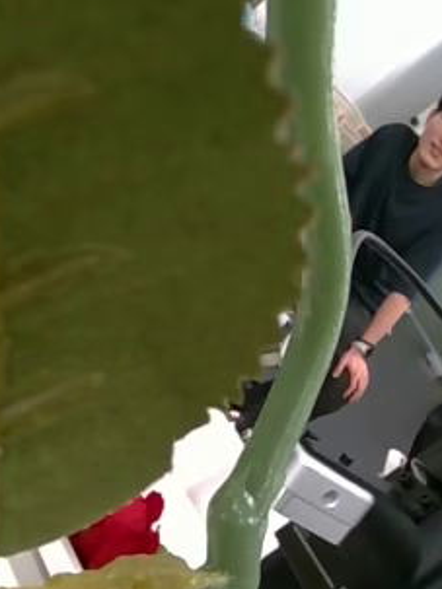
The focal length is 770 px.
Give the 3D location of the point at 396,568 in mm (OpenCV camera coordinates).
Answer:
(68, 107, 288)

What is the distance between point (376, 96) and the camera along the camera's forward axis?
144.23 inches

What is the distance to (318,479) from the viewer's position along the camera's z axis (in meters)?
0.277

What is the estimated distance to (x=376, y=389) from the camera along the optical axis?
4477 mm

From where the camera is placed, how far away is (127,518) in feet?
1.894

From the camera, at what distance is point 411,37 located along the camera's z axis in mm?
3379

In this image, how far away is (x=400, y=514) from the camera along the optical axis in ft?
0.978

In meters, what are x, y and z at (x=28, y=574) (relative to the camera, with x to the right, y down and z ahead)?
(-0.148, 0.216, 0.576)

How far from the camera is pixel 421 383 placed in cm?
555.7

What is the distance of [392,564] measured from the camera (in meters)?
0.289

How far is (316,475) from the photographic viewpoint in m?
0.277
